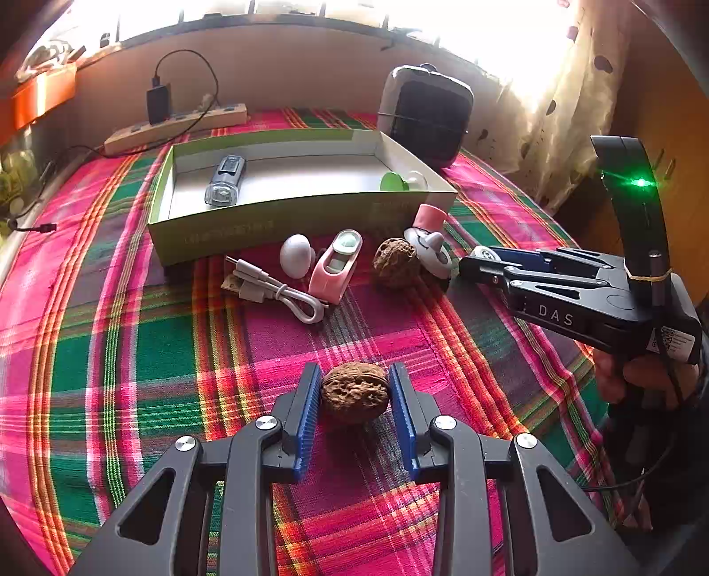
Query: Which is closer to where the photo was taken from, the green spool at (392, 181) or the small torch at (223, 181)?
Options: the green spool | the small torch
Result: the small torch
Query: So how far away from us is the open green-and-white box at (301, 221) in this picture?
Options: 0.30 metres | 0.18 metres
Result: 0.18 metres
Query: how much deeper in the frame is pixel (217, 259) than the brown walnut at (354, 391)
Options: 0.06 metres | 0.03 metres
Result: 0.06 metres
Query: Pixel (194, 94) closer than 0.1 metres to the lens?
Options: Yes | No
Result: No
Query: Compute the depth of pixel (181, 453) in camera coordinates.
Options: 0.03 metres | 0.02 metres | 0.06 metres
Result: 0.06 metres
